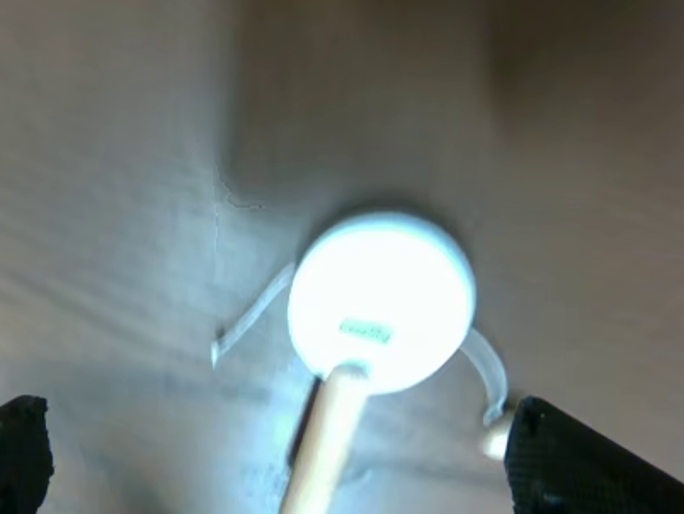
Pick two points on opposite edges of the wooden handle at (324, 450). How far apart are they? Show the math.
Actual size: about 1.4 cm
Opposite edges: (300, 442), (345, 457)
Size in the image = sqrt((345 - 300)^2 + (457 - 442)^2) = 47 px
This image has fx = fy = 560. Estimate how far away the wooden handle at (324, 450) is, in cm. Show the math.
Depth = focal length * actual size / size in the image = 560 * 1.4 / 47 = 16.7 cm
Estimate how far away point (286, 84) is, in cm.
14.7
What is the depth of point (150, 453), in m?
0.191
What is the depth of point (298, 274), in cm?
15.2
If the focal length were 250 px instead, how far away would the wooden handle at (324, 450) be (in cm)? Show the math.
Depth = focal length * actual size / size in the image = 250 * 1.4 / 47 = 7.4 cm
